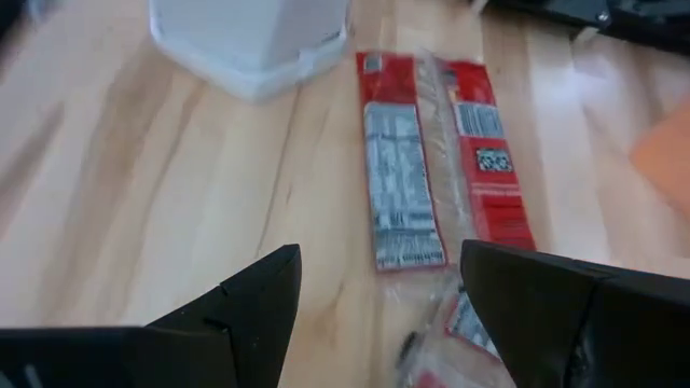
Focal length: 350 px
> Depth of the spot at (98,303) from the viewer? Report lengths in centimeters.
It's about 17.1 centimeters away.
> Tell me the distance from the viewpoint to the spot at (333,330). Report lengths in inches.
About 7.3 inches from the camera.
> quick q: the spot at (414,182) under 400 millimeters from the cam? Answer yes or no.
yes
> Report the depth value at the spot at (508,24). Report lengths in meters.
That's 0.313 meters.
